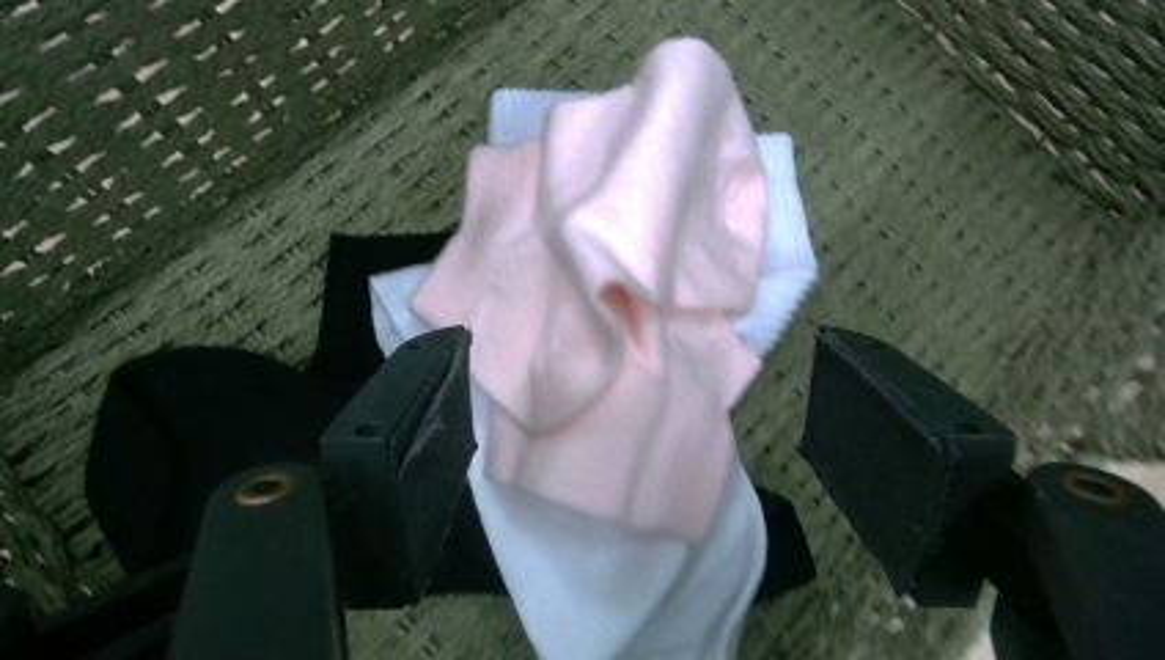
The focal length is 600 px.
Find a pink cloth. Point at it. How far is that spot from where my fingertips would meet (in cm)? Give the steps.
Where the fingertips would meet: pixel (633, 369), depth ≈ 11.4 cm
Pink cloth: pixel (597, 270), depth ≈ 14.8 cm
Forward = object depth - fingertip depth = 14.8 - 11.4 = 3.4 cm
Right of the fingertips ≈ -0.6 cm
Down from the fingertips ≈ -2.2 cm
Total distance = sqrt(forward^2 + right^2 + down^2) = sqrt(3.4^2 + (-0.6)^2 + (-2.2)^2) = 4.1 cm
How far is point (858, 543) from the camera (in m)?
0.213
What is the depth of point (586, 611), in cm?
16.0
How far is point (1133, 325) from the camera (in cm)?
18.9
